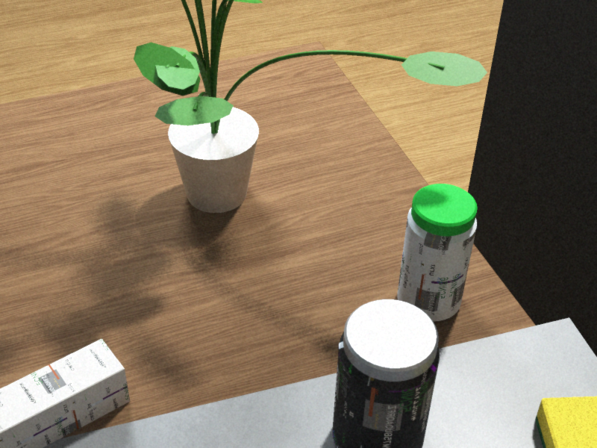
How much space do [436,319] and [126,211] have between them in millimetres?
340

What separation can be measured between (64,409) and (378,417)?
0.252 m

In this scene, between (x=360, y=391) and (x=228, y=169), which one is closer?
(x=360, y=391)

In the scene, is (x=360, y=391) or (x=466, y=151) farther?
(x=466, y=151)

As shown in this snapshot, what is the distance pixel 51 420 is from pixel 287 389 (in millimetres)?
198

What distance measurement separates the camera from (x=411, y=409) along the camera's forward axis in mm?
690

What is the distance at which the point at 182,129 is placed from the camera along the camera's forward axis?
0.941 m

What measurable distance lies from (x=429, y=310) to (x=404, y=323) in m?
0.167

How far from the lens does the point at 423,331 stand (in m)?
0.683

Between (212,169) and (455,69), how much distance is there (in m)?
0.266

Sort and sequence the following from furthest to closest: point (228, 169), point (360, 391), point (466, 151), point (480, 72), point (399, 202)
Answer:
1. point (466, 151)
2. point (399, 202)
3. point (228, 169)
4. point (480, 72)
5. point (360, 391)

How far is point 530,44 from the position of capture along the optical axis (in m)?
1.273

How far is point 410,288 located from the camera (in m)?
0.845

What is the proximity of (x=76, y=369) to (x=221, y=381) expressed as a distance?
0.126 meters

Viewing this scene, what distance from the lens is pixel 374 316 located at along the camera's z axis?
69.3 cm

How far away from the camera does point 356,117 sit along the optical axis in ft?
3.606

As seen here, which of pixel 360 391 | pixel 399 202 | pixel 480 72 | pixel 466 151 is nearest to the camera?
pixel 360 391

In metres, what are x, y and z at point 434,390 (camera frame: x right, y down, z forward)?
(0.117, 0.144, 0.808)

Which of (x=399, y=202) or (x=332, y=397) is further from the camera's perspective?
(x=399, y=202)

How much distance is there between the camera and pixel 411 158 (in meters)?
2.091

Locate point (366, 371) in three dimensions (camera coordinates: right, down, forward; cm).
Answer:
(4.9, 10.5, 66.7)

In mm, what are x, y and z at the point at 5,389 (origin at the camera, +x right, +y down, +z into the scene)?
(-233, 132, 746)

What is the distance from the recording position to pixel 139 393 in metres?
0.801
